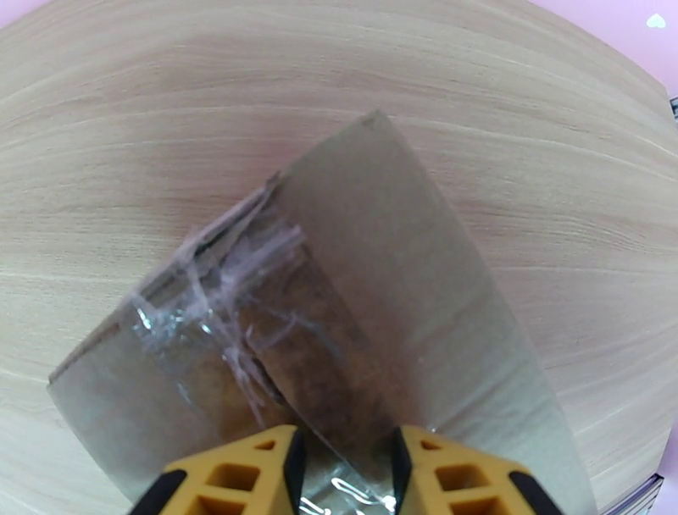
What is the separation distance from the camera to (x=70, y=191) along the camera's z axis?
0.714ft

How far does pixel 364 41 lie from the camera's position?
25.8 centimetres

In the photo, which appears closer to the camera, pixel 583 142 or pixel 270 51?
pixel 270 51

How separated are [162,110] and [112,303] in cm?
15.4

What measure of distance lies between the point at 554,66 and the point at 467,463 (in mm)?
408

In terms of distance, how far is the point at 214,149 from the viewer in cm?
23.9

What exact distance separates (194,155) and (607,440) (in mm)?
542

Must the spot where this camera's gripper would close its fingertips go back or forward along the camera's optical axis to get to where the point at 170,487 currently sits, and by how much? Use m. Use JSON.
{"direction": "back", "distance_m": 0.036}

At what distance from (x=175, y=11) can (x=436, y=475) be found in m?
0.37

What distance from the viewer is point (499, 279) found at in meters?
0.27

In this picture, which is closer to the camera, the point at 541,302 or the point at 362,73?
the point at 362,73

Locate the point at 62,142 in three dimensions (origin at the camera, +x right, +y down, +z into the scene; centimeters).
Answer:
(-24.4, -10.4, 21.5)

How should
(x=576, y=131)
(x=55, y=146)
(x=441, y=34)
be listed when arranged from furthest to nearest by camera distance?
(x=576, y=131), (x=441, y=34), (x=55, y=146)

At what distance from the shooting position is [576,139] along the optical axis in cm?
29.4

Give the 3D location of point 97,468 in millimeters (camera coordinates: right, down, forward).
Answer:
(-223, 186, 213)

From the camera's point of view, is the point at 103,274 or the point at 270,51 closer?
the point at 103,274

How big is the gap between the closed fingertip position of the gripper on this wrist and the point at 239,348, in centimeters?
4.1

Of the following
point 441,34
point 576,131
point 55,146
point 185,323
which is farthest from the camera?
point 576,131

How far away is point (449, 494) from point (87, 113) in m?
0.34

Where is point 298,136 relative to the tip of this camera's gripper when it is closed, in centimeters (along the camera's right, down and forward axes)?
(-3.5, -14.1, 15.9)

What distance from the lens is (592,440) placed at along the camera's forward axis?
296 millimetres

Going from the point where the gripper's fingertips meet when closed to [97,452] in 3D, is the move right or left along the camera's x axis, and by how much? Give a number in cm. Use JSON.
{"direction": "left", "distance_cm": 8.5}

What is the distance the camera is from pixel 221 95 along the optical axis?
24.0cm

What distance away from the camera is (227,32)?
24.0 cm

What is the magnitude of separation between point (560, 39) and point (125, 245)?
1.666 feet

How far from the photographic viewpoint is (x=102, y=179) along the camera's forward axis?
0.22 meters

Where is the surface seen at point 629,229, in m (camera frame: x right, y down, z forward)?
(0.335, -0.039, 0.308)
